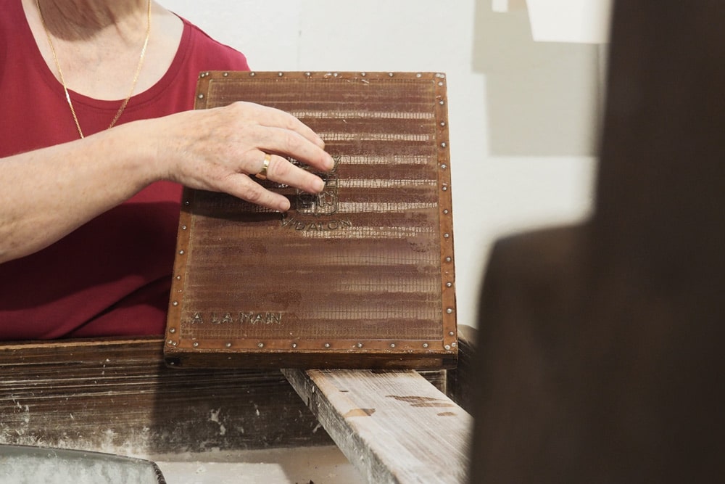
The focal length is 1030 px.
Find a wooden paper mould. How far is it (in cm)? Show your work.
Pixel: (325, 239)
Edges: (241, 366), (432, 74)
Span in pixels = sqrt((432 - 241)**2 + (366 - 74)**2) = 349 px
Physical span ~ 35.0 cm
Depth = focal length * physical span / span in pixels = 1030 * 35.0 / 349 = 103.3 cm
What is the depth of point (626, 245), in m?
0.513
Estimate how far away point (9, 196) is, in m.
1.069
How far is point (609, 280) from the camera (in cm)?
51.6
